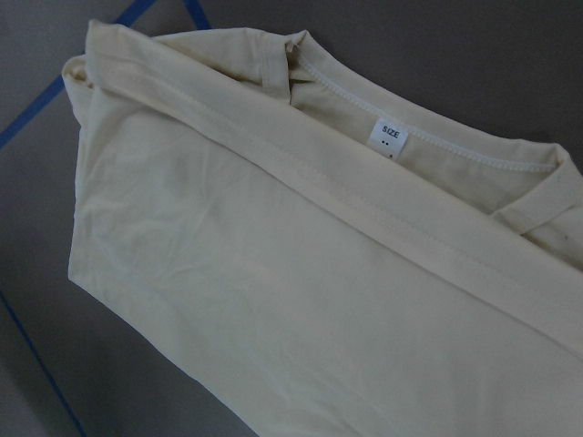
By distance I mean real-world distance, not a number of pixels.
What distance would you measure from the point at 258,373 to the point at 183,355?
7.7cm

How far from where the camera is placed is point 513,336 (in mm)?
247

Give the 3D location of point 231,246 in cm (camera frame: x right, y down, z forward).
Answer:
(-4.5, 2.2, 31.4)

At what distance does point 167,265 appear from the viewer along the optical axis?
1.125ft

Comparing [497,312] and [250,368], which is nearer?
[497,312]

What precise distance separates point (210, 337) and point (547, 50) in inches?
11.81

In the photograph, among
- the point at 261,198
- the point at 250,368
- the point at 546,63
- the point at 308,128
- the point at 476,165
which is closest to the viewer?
the point at 546,63

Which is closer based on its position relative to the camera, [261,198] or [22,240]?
[261,198]

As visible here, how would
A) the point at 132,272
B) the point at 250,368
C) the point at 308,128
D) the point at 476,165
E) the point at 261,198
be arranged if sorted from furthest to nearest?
1. the point at 132,272
2. the point at 250,368
3. the point at 261,198
4. the point at 308,128
5. the point at 476,165

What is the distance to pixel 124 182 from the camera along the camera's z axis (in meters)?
0.34

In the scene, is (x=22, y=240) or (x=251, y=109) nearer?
(x=251, y=109)

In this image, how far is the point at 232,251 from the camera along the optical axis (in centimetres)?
31.5

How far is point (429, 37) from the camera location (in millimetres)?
224

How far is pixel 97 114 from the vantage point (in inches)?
12.76

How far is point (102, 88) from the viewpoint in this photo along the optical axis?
0.31 m

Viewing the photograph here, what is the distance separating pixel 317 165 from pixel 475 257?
0.11m

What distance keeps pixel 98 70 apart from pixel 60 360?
33.7 cm

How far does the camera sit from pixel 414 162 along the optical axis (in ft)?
0.81

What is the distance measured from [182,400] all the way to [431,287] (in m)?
0.27

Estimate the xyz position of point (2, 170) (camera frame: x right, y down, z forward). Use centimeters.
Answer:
(-28.3, -4.5, 40.9)

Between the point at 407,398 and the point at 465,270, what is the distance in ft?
0.33

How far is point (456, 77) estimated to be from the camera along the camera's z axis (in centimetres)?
22.5

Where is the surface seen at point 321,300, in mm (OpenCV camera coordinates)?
(20, 58, 292)
